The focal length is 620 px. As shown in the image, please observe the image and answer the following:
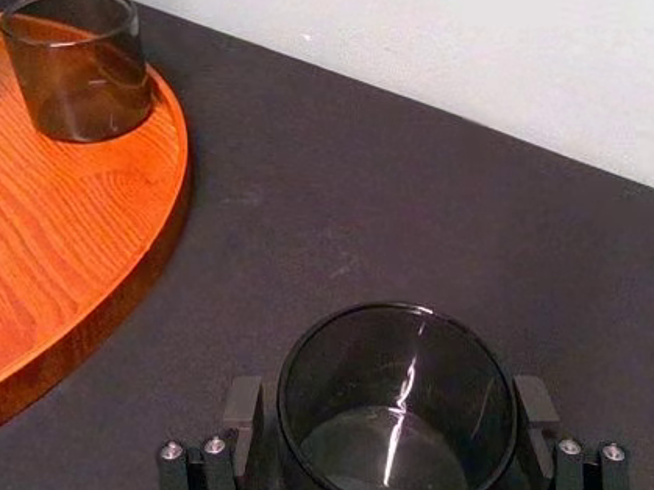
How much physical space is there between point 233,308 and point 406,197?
0.359ft

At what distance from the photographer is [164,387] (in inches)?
9.21

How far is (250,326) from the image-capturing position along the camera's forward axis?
0.836 feet

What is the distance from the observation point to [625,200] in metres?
0.320

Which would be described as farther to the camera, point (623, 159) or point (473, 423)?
point (623, 159)

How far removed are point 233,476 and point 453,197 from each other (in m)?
0.203

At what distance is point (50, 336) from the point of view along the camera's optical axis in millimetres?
225

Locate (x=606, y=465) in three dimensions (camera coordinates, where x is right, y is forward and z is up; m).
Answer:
(0.068, 0.148, -0.054)

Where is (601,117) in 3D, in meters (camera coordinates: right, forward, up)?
(0.156, 0.335, 0.072)

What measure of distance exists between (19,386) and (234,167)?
15.3 centimetres

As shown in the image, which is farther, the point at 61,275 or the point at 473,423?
the point at 61,275

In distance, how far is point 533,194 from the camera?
32.2 centimetres

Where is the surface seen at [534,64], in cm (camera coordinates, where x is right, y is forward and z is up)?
(11.9, 33.9, 10.3)

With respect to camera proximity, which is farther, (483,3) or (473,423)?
(483,3)

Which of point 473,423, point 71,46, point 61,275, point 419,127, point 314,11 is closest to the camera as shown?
point 473,423

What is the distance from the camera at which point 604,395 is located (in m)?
0.235

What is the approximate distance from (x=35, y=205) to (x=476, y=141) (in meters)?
0.237

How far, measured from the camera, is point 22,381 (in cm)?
21.9

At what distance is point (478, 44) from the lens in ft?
1.150

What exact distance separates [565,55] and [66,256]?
0.273 metres

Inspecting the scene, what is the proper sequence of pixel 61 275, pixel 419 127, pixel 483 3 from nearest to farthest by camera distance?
pixel 61 275 < pixel 483 3 < pixel 419 127

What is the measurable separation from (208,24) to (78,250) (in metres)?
0.251

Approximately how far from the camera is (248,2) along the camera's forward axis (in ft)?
1.405
